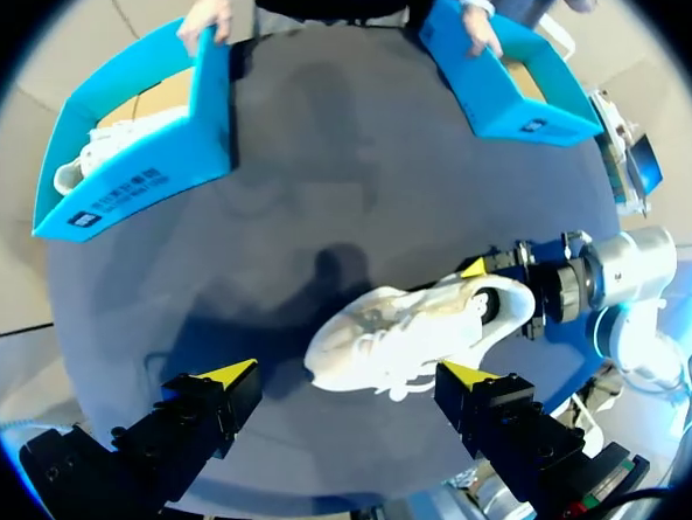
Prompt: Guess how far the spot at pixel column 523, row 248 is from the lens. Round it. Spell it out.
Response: Twenty-seven centimetres.

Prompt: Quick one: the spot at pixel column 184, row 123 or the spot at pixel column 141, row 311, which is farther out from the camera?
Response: The spot at pixel column 141, row 311.

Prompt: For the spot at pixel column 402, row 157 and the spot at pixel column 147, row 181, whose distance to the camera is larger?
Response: The spot at pixel column 402, row 157.

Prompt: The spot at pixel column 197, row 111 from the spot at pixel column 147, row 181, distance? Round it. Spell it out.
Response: Twelve centimetres.

